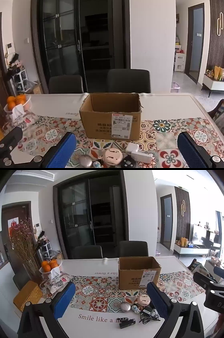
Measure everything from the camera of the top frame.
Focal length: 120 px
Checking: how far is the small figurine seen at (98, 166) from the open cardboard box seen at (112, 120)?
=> 18.3 cm
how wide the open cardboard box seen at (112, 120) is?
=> 22.8 cm
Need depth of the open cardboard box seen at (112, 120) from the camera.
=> 45.3 cm
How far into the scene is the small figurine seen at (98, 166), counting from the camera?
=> 37.4 cm
